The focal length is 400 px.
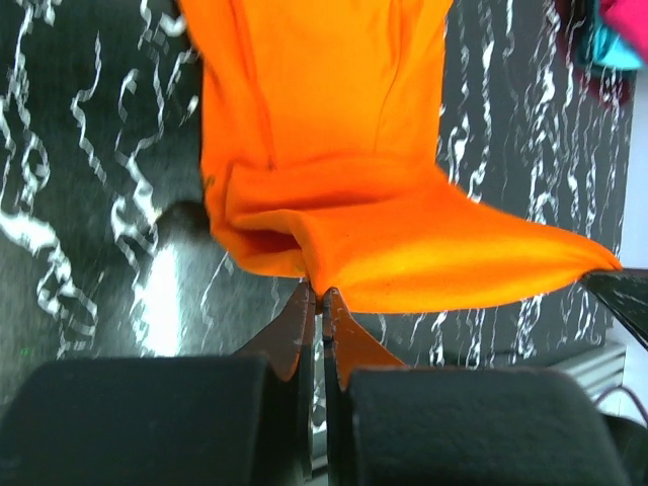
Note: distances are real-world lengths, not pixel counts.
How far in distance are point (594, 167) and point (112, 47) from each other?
2.049 feet

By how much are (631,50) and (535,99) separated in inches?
8.06

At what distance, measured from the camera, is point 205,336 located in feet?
0.907

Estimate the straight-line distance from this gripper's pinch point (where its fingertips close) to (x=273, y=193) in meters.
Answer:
0.134

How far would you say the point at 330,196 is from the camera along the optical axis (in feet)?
0.939

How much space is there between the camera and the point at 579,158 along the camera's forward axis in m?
0.546

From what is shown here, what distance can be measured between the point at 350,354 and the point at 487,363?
447mm

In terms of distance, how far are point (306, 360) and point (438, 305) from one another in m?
0.132

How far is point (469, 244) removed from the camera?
0.202m

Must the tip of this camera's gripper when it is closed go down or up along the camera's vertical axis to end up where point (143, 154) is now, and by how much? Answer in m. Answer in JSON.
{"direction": "up", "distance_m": 0.077}

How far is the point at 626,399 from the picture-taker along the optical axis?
2.275ft

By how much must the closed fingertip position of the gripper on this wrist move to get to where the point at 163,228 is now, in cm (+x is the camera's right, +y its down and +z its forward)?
(-10.3, -3.1, 10.5)

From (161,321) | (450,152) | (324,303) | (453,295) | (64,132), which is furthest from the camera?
(450,152)

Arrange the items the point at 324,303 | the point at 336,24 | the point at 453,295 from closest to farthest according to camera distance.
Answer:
the point at 324,303 < the point at 453,295 < the point at 336,24

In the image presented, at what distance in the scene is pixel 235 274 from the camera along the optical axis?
0.934 ft

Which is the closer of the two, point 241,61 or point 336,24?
point 241,61

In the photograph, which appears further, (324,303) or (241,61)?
(241,61)

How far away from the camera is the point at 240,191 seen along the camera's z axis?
0.259 meters

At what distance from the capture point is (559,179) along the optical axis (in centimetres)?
52.1

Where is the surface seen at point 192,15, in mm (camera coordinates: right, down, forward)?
(-83, -145, 245)

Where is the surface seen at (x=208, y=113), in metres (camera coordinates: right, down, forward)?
(-0.077, -0.088, 0.259)

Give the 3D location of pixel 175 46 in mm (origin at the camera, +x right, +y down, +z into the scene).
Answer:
(-95, -127, 247)

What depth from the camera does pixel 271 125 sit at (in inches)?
10.85

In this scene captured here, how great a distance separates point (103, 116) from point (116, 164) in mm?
28

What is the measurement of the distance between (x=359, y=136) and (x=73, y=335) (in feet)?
0.801

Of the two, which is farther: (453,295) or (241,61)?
(241,61)

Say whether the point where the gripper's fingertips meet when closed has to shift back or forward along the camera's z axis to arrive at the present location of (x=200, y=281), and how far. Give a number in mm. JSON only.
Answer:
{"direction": "forward", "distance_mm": 122}
